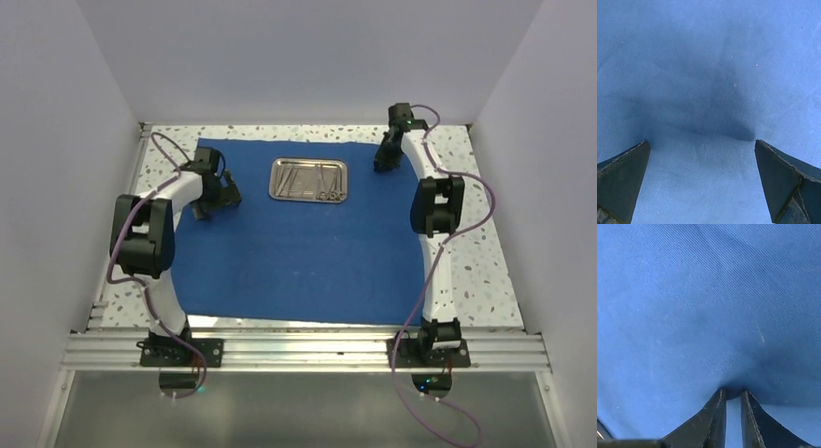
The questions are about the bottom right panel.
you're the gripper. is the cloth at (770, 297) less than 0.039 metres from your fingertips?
No.
